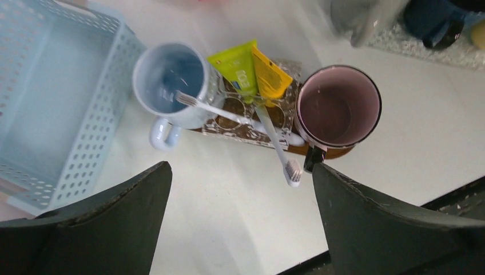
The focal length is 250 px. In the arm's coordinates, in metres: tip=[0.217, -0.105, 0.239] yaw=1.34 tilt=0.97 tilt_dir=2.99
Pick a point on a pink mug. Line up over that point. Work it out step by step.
Pink mug: at (339, 102)
Spot straight below the gripper: (261, 164)
Gap right in the picture ≈ 0.110 m
Gap up in the picture ≈ 0.086 m
Picture right, in the arm's axes = (cos(yaw), sin(yaw)) = (cos(1.34), sin(1.34)) = (0.229, 0.973)
Picture up, in the arm's axes = (-sin(yaw), cos(yaw)) = (-0.973, 0.229)
Move = gap right × picture right + gap up × picture up = 0.110 × (0.229, 0.973) + 0.086 × (-0.973, 0.229) = (-0.058, 0.127) m
Target = tip + move = (0.217, -0.105) + (-0.058, 0.127) = (0.159, 0.022) m
Length of the move = √((-0.058)² + 0.127²) = 0.140 m
Lined up before moving (within 0.02 m)? 0.140 ≥ 0.02, so no
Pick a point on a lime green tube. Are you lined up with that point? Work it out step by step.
Lime green tube: at (231, 61)
Spot straight below the gripper: (261, 164)
Gap right in the picture ≈ -0.019 m
Gap up in the picture ≈ 0.096 m
Picture right, in the arm's axes = (cos(yaw), sin(yaw)) = (cos(1.34), sin(1.34)) = (0.229, 0.973)
Picture up, in the arm's axes = (-sin(yaw), cos(yaw)) = (-0.973, 0.229)
Move = gap right × picture right + gap up × picture up = -0.019 × (0.229, 0.973) + 0.096 × (-0.973, 0.229) = (-0.098, 0.003) m
Target = tip + move = (0.217, -0.105) + (-0.098, 0.003) = (0.119, -0.102) m
Length of the move = √((-0.098)² + 0.003²) = 0.098 m
Lined up (within 0.02 m)? 0.098 ≥ 0.02, so no
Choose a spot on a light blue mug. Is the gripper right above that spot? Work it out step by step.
Light blue mug: at (172, 69)
Spot straight below the gripper: (261, 164)
Gap right in the picture ≈ -0.121 m
Gap up in the picture ≈ 0.134 m
Picture right, in the arm's axes = (cos(yaw), sin(yaw)) = (cos(1.34), sin(1.34)) = (0.229, 0.973)
Picture up, in the arm's axes = (-sin(yaw), cos(yaw)) = (-0.973, 0.229)
Move = gap right × picture right + gap up × picture up = -0.121 × (0.229, 0.973) + 0.134 × (-0.973, 0.229) = (-0.158, -0.087) m
Target = tip + move = (0.217, -0.105) + (-0.158, -0.087) = (0.059, -0.192) m
Length of the move = √((-0.158)² + (-0.087)²) = 0.180 m
Lined up (within 0.02 m)? 0.180 ≥ 0.02, so no
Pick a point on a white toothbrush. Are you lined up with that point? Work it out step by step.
White toothbrush: at (184, 98)
Spot straight below the gripper: (261, 164)
Gap right in the picture ≈ -0.083 m
Gap up in the picture ≈ 0.076 m
Picture right, in the arm's axes = (cos(yaw), sin(yaw)) = (cos(1.34), sin(1.34)) = (0.229, 0.973)
Picture up, in the arm's axes = (-sin(yaw), cos(yaw)) = (-0.973, 0.229)
Move = gap right × picture right + gap up × picture up = -0.083 × (0.229, 0.973) + 0.076 × (-0.973, 0.229) = (-0.093, -0.063) m
Target = tip + move = (0.217, -0.105) + (-0.093, -0.063) = (0.124, -0.168) m
Length of the move = √((-0.093)² + (-0.063)²) = 0.112 m
Lined up (within 0.02 m)? 0.112 ≥ 0.02, so no
